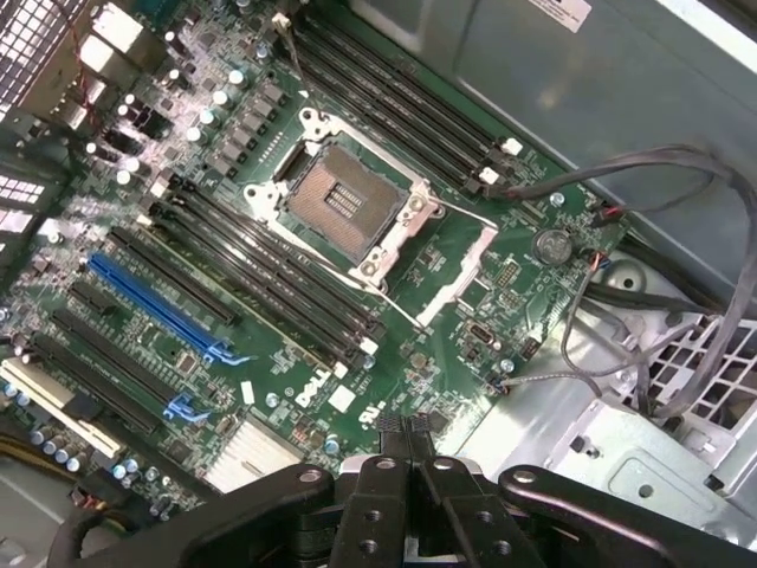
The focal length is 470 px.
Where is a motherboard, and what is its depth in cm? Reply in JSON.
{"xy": [275, 263], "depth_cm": 27.6}
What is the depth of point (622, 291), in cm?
28.2
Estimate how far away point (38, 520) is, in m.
0.251
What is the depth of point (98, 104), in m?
0.268
